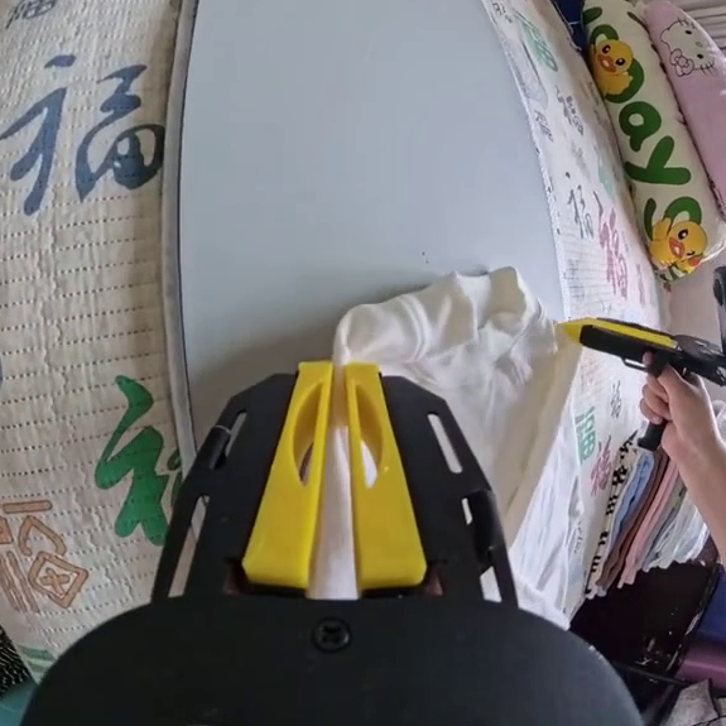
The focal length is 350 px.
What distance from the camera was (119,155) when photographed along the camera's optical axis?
15.8 cm

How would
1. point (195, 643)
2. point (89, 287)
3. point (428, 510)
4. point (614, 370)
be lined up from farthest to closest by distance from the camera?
point (614, 370) → point (89, 287) → point (428, 510) → point (195, 643)

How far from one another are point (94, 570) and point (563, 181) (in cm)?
72.5

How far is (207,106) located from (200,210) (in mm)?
72

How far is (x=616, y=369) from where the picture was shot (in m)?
0.60

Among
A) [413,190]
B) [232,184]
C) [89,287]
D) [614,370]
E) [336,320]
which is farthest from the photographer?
[614,370]

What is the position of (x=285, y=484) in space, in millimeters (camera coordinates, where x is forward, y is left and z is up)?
(78, 18, -28)

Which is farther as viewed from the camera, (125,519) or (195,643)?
(125,519)

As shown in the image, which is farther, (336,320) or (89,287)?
(336,320)

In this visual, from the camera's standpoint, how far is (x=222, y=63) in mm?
171

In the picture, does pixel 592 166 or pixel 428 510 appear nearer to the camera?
pixel 428 510

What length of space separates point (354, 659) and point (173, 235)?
199mm

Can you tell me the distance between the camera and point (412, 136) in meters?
0.27

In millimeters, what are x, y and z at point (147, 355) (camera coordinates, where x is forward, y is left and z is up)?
(174, 120, 4)

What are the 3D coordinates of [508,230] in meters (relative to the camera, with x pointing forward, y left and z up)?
(0.348, -0.158, 0.141)

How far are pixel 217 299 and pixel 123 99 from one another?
154mm

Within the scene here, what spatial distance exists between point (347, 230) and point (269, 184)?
6.1 cm

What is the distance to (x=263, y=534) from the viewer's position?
66mm

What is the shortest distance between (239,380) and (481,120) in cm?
38.2

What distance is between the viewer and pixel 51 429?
14.4 cm

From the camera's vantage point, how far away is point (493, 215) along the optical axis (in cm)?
33.2

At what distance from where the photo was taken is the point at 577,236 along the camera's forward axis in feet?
1.62

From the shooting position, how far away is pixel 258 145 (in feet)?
0.62
